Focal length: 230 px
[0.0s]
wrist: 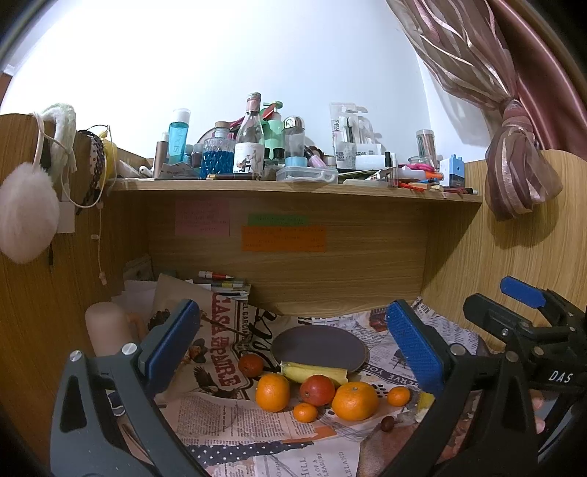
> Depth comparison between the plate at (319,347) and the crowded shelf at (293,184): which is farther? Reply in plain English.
Between the plate at (319,347) and the crowded shelf at (293,184), the more distant from the lens is the plate.
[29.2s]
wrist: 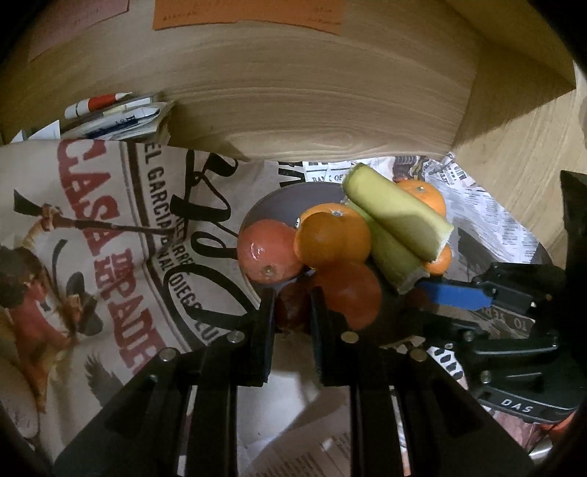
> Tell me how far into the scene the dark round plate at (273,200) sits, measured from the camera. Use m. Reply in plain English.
Judging by eye, the dark round plate at (273,200) is 0.226 metres from the camera.
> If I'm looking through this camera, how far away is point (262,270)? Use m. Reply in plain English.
The distance from the camera to point (262,270) is 0.142 metres.
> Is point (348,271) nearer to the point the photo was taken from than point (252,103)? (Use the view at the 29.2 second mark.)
yes
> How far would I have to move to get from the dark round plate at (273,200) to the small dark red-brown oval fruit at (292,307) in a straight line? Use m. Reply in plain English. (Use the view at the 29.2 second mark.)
As the crow flies, the dark round plate at (273,200) to the small dark red-brown oval fruit at (292,307) is 0.137 metres.
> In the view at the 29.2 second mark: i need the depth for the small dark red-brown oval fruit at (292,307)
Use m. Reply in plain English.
The z-distance from the camera to the small dark red-brown oval fruit at (292,307) is 0.111 metres.
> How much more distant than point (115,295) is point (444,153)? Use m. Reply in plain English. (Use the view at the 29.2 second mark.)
The distance from the camera to point (444,153) exceeds that to point (115,295) by 0.231 metres.
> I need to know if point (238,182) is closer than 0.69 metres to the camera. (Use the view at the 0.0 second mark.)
yes
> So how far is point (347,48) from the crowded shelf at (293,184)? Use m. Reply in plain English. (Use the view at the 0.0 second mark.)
Measured point to point, point (347,48) and the crowded shelf at (293,184) are 0.569 metres apart.
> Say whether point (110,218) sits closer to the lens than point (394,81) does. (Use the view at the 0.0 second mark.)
yes
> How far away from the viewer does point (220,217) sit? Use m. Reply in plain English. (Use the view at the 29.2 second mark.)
The depth of point (220,217) is 0.223 metres.
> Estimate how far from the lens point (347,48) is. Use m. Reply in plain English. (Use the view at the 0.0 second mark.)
From where the picture was taken, point (347,48) is about 0.507 metres away.
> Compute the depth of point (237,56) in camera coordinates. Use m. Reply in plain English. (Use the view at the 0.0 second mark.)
Measured from the camera, point (237,56) is 0.479 metres away.
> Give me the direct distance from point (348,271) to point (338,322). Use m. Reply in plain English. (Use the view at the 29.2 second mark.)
In the real scene, point (348,271) and point (338,322) are separated by 0.043 metres, point to point.
